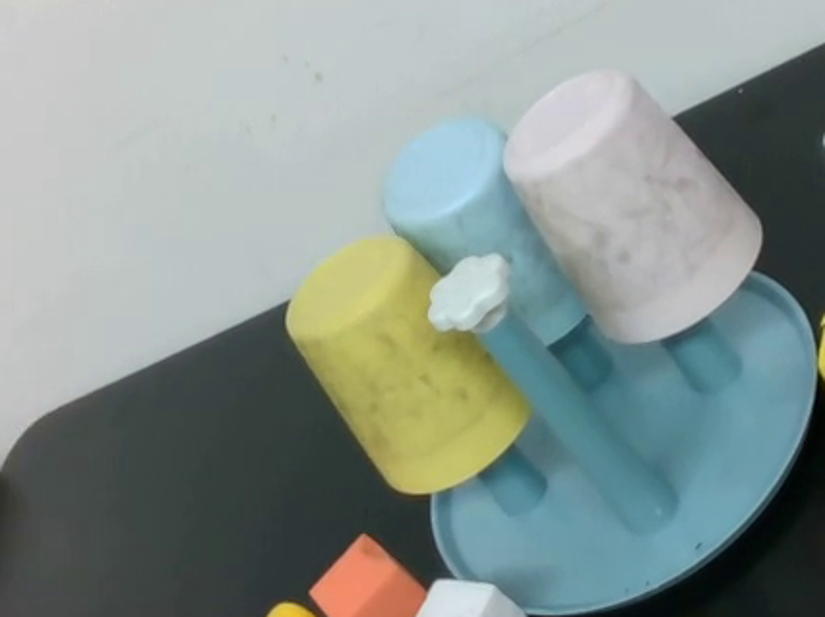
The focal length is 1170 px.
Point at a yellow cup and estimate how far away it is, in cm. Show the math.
Location: (421, 395)
Edge pixels: (329, 260), (478, 472)
Span in the image = sqrt((478 - 329)^2 + (472 - 260)^2) = 259 px
Actual span ≈ 9.7 cm
Depth = focal length * actual span / span in the image = 1170 * 9.7 / 259 = 43.8 cm
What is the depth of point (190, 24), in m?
0.623
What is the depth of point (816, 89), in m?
0.479
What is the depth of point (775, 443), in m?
0.365
